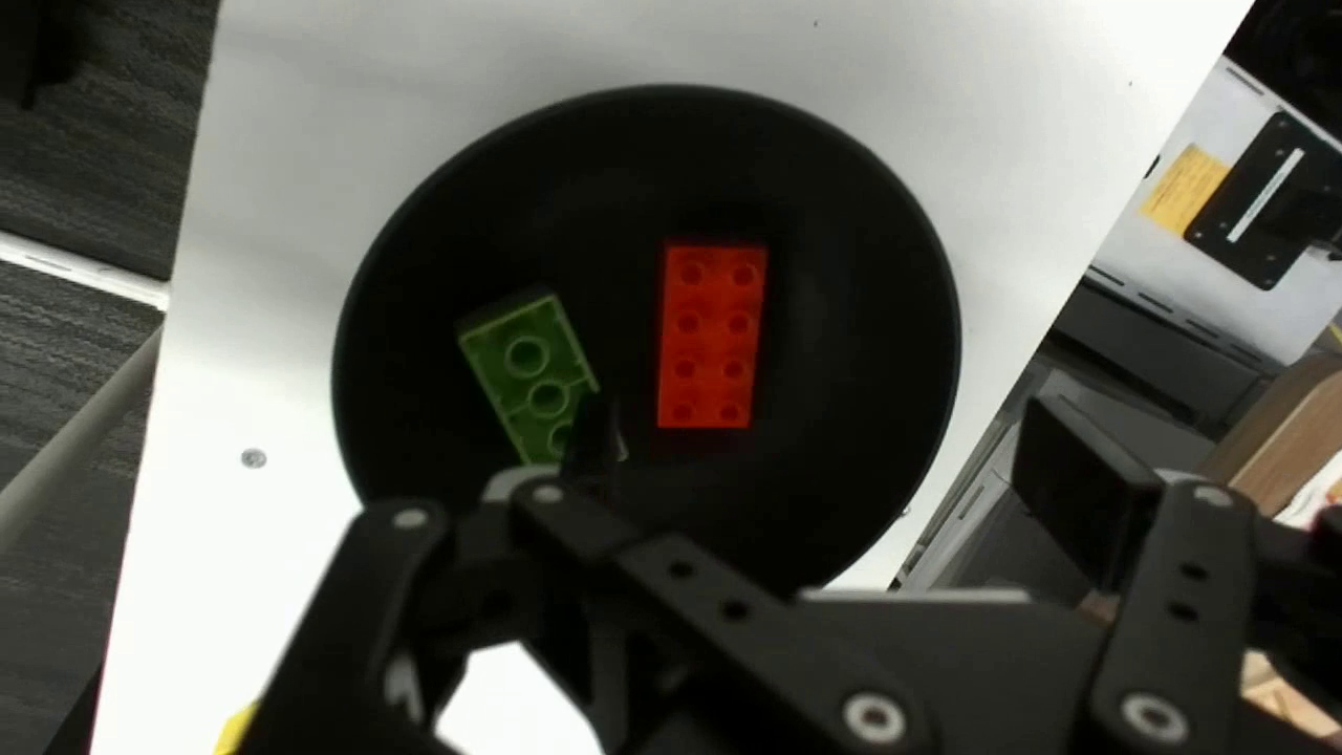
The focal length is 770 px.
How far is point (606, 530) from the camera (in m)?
0.105
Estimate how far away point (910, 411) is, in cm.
24.0
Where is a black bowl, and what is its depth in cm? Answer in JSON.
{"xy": [631, 169], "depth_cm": 23.3}
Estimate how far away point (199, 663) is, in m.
0.296
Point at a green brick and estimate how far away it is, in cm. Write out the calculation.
Location: (519, 344)
Opposite edges: (489, 400), (582, 354)
Apparent span = sqrt((582 - 489)**2 + (400 - 354)**2) = 104 px
Real span ~ 3.1 cm
Distance = focal length * real span / apparent span = 770 * 3.1 / 104 = 23.0 cm
